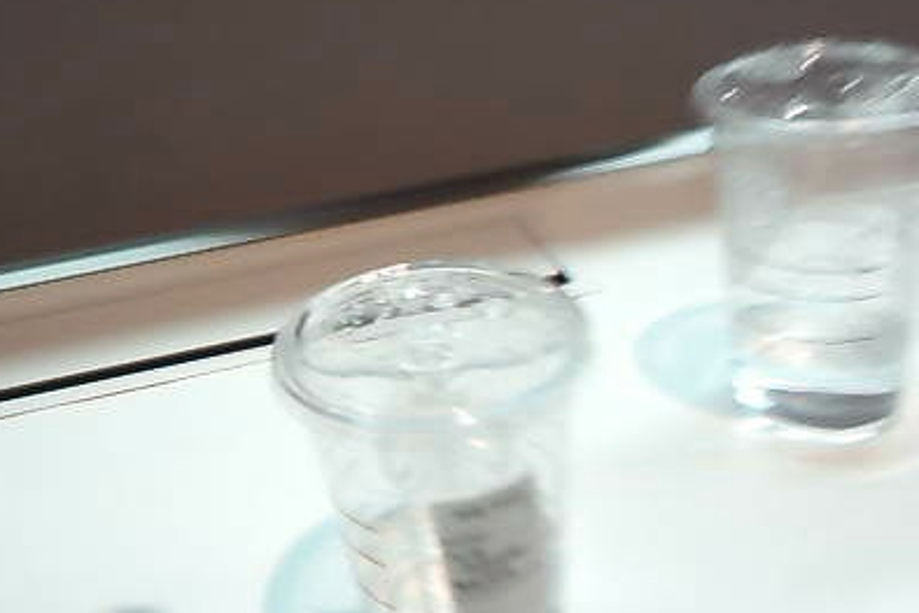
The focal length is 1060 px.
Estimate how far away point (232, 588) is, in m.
0.412
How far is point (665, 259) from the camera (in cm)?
61.6
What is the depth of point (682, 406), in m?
0.481
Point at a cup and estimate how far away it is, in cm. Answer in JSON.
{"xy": [831, 129], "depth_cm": 37.7}
